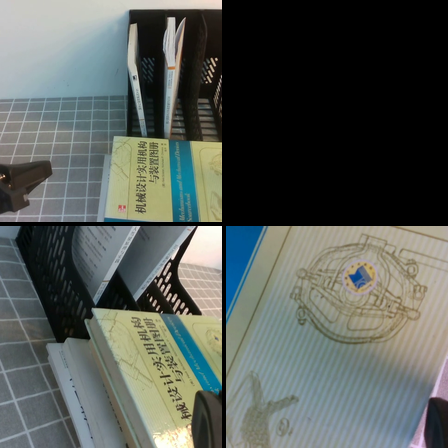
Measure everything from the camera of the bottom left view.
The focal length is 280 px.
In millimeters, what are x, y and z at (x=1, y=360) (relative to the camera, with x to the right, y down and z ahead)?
(-142, 31, 360)

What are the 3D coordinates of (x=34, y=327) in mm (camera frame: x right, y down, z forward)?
(-116, -15, 426)

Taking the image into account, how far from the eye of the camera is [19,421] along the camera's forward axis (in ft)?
1.066

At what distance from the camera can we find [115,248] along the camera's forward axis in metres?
0.369

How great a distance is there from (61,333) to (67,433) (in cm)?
15.0

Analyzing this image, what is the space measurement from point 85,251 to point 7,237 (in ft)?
0.649

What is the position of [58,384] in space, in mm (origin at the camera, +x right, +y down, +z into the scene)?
(-64, 59, 344)

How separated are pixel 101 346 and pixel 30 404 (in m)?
0.116

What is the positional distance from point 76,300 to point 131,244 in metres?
0.139

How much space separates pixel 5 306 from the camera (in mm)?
418

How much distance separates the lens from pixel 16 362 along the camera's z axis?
14.53 inches

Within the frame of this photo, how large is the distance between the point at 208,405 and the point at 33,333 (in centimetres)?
35.5

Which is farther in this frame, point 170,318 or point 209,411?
point 170,318

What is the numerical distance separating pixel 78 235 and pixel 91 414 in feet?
0.858

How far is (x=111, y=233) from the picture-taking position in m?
0.367

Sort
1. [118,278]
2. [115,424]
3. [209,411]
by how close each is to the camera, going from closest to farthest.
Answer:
[209,411] → [115,424] → [118,278]

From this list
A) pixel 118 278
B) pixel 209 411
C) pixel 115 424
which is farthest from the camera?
pixel 118 278

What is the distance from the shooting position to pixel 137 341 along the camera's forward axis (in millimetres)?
344

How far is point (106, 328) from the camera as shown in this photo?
0.329 m

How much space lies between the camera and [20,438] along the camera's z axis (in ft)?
1.027

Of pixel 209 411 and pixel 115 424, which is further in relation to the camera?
pixel 115 424

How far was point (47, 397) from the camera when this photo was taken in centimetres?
36.4

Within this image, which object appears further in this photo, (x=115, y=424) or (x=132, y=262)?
(x=132, y=262)
